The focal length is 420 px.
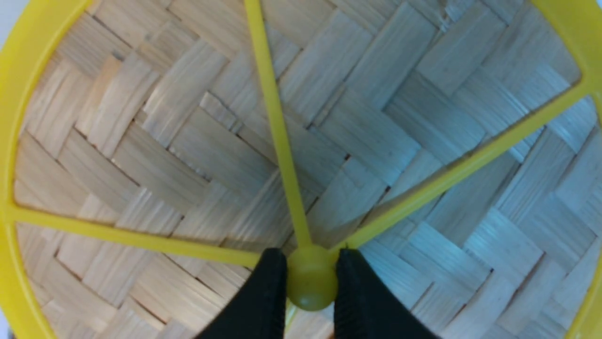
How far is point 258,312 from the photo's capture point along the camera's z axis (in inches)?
3.22

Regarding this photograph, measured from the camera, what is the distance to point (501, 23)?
118 mm

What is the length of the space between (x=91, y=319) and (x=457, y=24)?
0.141 metres

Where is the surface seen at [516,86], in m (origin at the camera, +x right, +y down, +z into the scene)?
(0.061, -0.025, 0.121)

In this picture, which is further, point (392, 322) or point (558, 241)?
point (558, 241)

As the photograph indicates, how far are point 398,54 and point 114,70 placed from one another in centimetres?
7.9

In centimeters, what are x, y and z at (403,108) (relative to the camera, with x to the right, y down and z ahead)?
(2.8, -1.9, 11.9)

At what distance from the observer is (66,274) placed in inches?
5.22

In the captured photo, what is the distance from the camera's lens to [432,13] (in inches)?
4.61

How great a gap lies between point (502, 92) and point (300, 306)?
3.23 inches

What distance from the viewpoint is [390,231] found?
0.405 ft

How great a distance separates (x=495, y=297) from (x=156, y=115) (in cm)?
11.5

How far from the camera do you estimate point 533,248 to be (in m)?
0.130

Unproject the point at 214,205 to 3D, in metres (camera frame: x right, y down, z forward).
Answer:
(-0.025, 0.008, 0.119)

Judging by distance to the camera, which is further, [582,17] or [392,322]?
[582,17]

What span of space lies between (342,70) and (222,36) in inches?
1.34

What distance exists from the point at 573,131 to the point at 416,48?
5.4 cm

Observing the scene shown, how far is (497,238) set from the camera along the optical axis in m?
0.127

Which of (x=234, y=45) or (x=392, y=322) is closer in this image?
(x=392, y=322)

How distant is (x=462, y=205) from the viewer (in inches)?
4.90

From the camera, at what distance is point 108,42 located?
119 millimetres
